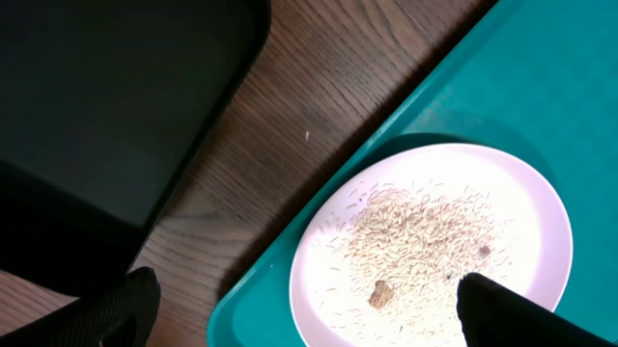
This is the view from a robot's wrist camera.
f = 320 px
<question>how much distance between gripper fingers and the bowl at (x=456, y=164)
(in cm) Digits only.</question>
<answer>13.5</answer>
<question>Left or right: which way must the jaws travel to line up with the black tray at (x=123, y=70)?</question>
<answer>left</answer>
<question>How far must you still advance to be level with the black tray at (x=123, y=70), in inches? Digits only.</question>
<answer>4.2</answer>
